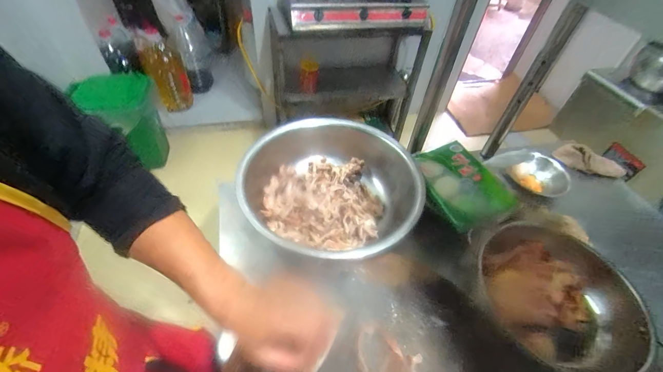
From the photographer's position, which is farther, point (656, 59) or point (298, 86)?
point (298, 86)

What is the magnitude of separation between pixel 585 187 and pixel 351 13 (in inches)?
41.98

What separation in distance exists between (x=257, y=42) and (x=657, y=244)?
173.6 centimetres

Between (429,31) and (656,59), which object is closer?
(656,59)

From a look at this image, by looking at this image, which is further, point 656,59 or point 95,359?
point 656,59

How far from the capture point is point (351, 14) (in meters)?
1.293

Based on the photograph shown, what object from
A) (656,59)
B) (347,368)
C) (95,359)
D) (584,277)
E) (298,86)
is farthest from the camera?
(298,86)

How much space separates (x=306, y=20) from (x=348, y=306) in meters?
1.257

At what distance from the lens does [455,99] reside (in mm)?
2221

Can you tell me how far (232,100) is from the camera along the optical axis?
2.294 m

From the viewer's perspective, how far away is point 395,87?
1.661m

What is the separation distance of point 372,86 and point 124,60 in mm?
1414

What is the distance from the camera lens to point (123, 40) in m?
2.030

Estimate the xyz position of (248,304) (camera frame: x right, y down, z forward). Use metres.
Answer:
(-0.101, 0.144, 0.367)

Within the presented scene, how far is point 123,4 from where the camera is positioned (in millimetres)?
1997

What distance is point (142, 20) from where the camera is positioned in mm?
2007

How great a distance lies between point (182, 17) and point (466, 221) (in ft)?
7.268

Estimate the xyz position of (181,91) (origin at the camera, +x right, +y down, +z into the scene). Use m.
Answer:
(-1.011, -0.634, 2.040)

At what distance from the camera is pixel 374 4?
129.0 cm

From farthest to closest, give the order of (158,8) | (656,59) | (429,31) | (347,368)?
(158,8) > (429,31) > (656,59) > (347,368)

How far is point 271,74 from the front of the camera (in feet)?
5.599

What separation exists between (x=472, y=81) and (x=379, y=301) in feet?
7.947

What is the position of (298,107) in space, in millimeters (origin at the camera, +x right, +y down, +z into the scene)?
(-187, -446, 1716)
